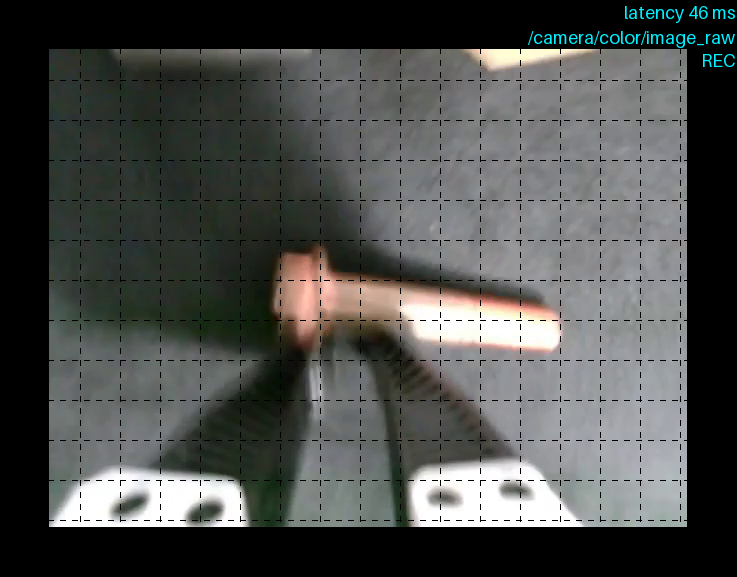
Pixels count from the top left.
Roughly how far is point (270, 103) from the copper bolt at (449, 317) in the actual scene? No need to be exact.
6cm
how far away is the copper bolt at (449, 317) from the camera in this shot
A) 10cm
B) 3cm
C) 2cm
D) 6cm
A
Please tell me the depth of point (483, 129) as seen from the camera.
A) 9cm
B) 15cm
A
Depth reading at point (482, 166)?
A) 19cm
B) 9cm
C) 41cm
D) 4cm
B
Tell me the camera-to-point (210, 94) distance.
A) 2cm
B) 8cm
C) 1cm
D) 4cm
B
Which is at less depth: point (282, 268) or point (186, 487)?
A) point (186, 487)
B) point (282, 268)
A
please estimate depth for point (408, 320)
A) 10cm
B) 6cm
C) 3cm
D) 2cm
A
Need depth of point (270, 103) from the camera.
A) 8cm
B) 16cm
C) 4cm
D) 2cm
A
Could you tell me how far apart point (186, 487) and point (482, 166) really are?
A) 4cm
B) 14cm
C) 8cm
C
